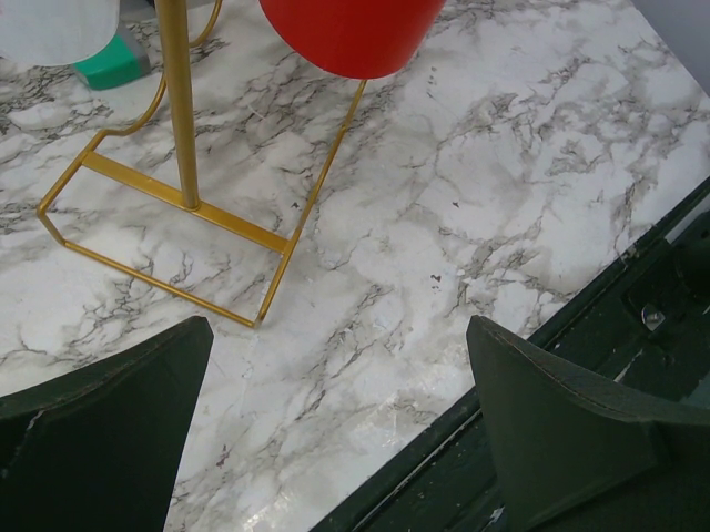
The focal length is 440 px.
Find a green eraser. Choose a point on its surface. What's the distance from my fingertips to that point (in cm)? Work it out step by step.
Where the fingertips would meet: at (338, 326), depth ≈ 14.9 cm
Green eraser: at (122, 61), depth ≈ 34.0 cm
Ahead = object depth - fingertip depth = 34.0 - 14.9 = 19.1 cm
Right of the fingertips ≈ -18.0 cm
Down from the fingertips ≈ -18.5 cm
Straight-line distance = √(ahead² + right² + down²) = √(19.1² + (-18.0)² + (-18.5)²) = 32.1 cm
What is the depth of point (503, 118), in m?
0.466
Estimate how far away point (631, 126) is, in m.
0.523
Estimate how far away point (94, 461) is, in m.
0.084
